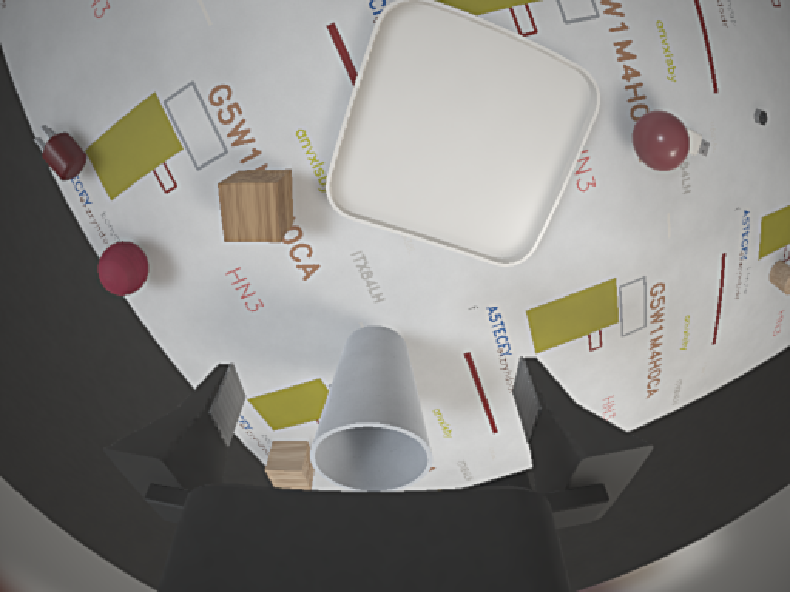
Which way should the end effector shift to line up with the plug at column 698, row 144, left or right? right
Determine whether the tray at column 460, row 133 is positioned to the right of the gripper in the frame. yes
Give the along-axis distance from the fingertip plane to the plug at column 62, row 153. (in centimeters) 13.3 centimeters
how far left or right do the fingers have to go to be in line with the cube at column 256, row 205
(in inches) left 2.9 inches
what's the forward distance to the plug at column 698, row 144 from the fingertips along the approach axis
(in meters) 0.154 meters
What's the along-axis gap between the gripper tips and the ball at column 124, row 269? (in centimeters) 11.7 centimeters
